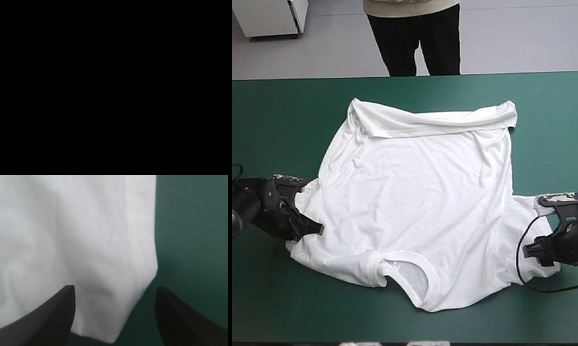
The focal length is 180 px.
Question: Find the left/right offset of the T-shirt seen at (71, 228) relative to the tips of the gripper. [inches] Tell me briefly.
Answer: Maybe 1.4 in left.

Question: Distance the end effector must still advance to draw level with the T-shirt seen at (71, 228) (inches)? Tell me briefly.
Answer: Roughly 1.3 in.

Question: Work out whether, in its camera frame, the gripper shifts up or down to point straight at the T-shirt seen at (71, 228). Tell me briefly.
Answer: Needs to go up.

